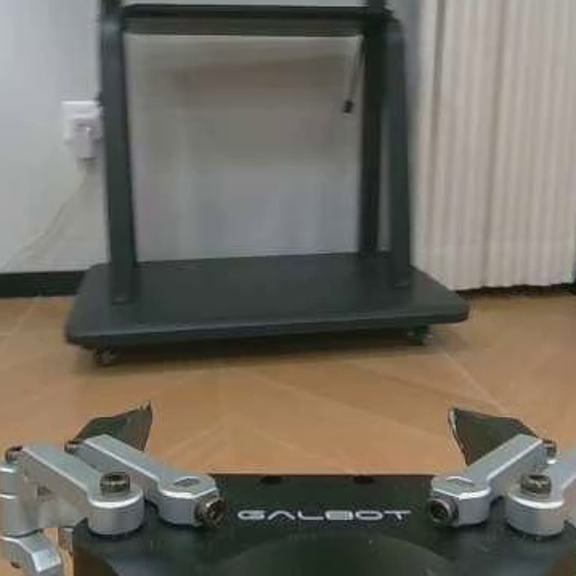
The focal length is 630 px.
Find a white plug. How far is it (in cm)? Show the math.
Pixel: (81, 114)
Edges: (82, 101), (82, 161)
Span in pixels = 161 - 101 = 60 px
Actual span ≈ 12.9 cm
Distance from the camera = focal length · actual span / span in pixels = 630 · 12.9 / 60 = 135.4 cm
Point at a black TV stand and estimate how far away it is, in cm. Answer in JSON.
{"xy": [130, 302], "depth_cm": 112.4}
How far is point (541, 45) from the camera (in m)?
1.278
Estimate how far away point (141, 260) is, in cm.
144.3
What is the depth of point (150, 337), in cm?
101.5
